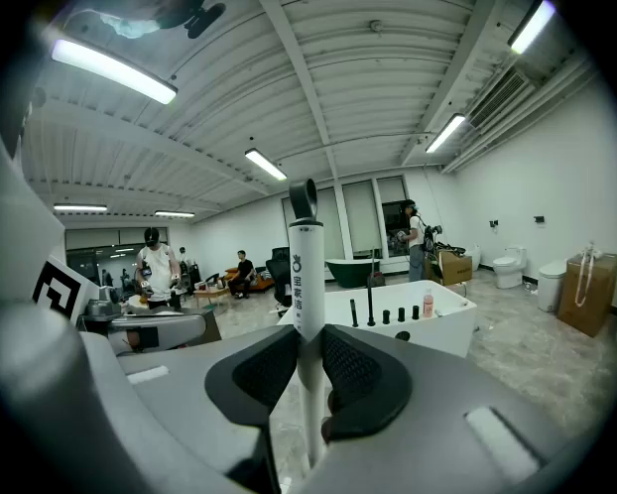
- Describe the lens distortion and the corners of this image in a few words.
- strong fisheye distortion, dark corners
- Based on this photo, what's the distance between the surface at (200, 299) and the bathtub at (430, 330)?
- ~472cm
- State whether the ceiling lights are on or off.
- on
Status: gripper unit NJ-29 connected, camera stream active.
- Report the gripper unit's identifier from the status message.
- NJ-29
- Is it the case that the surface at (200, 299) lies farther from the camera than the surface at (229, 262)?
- no
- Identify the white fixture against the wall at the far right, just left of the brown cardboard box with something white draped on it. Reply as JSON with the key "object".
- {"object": "toilet"}
